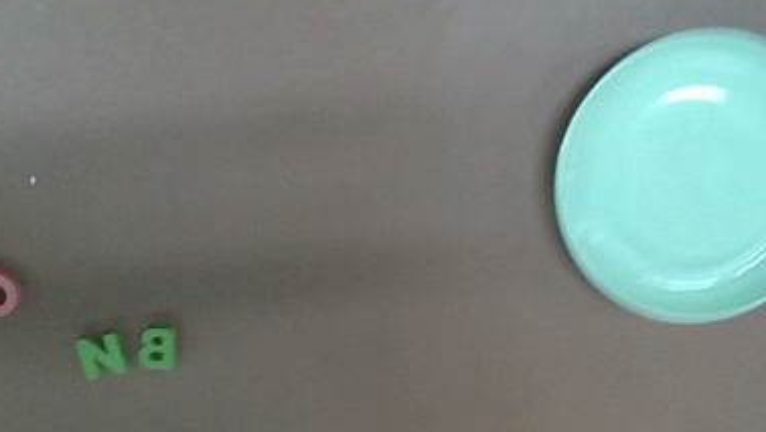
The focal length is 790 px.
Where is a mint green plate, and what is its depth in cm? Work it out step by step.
Position in the image: (702, 169)
Edge pixels: (702, 31), (702, 321)
Span in pixels = 321 - 31 = 290 px
Actual span ≈ 20.0 cm
Distance = focal length * actual span / span in pixels = 790 * 20.0 / 290 = 54.5 cm
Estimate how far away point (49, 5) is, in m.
0.516
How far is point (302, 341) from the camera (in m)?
0.569
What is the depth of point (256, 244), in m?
0.554
